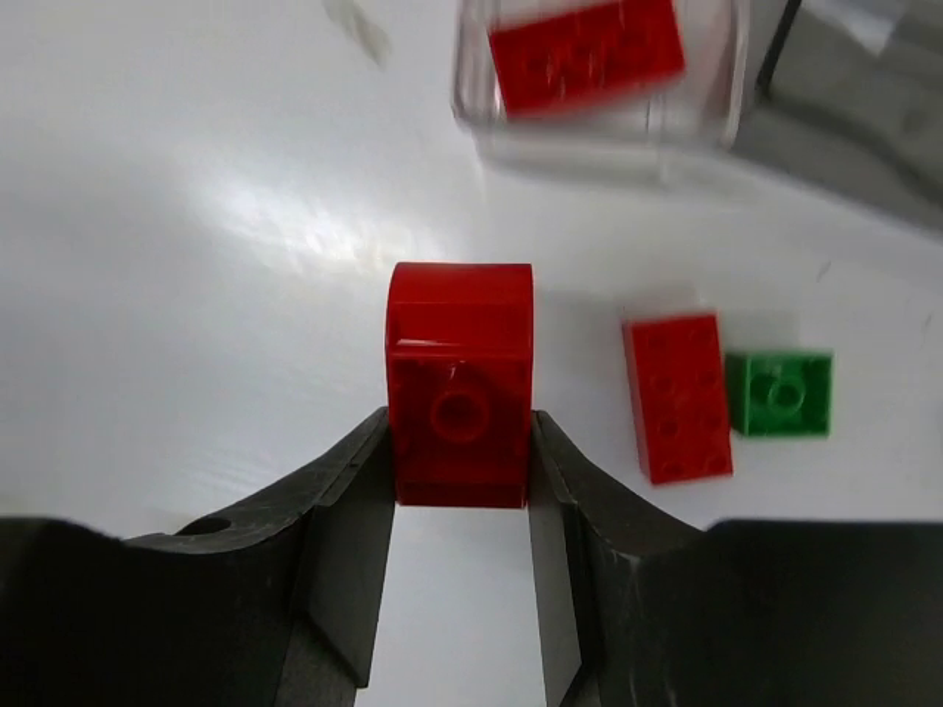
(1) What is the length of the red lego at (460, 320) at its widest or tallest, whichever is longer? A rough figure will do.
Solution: Approximately 58 mm.
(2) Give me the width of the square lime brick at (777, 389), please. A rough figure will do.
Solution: Approximately 37 mm.
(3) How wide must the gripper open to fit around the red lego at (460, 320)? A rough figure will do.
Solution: Approximately 32 mm.
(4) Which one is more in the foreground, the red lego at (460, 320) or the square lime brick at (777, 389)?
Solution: The red lego.
